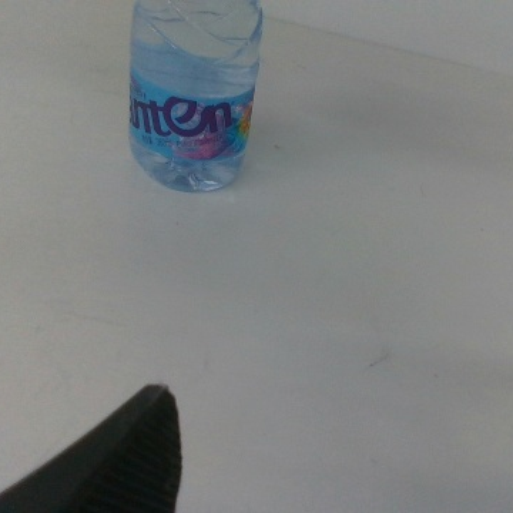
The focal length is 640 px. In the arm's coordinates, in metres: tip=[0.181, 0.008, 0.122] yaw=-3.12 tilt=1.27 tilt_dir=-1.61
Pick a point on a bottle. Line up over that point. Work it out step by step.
Bottle: at (205, 70)
Where the gripper would land: below the picture
Offset right in the picture ≈ -0.062 m
Offset up in the picture ≈ 0.242 m
Picture right, in the arm's axes = (cos(yaw), sin(yaw)) = (cos(-3.12), sin(-3.12)) = (-1.000, -0.022)
Picture up, in the arm's axes = (-sin(yaw), cos(yaw)) = (0.022, -1.000)
Move = offset right * picture right + offset up * picture up = -0.062 * (-1.000, -0.022) + 0.242 * (0.022, -1.000) = (0.067, -0.241) m
Target = tip + move = (0.181, 0.008) + (0.067, -0.241) = (0.248, -0.233) m
Distance to move = sqrt(0.067^2 + (-0.241)^2) = 0.250 m
Lined up to begin with (within 0.02 m)? 0.250 >= 0.02, so no
